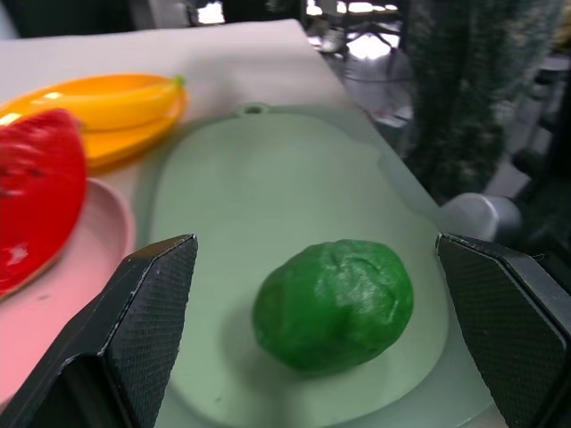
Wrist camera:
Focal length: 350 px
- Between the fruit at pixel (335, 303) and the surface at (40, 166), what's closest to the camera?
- The fruit at pixel (335, 303).
